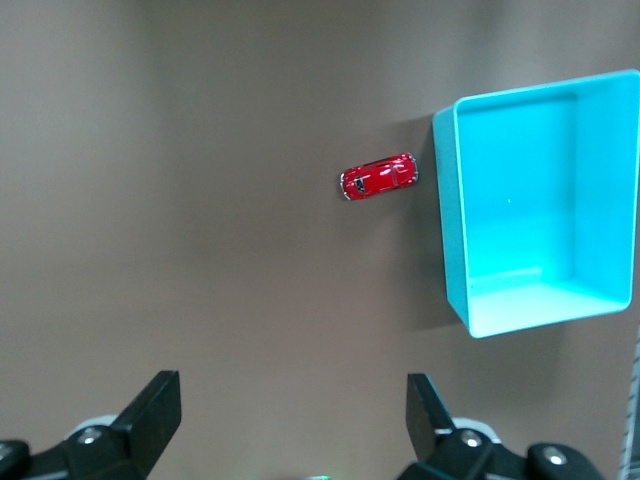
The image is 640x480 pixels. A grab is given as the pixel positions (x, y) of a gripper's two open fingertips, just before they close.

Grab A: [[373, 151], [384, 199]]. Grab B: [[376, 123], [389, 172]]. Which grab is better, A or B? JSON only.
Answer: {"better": "A", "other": "finger_hits_object"}

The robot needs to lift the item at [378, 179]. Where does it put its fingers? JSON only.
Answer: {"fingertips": [[372, 154], [383, 197]]}

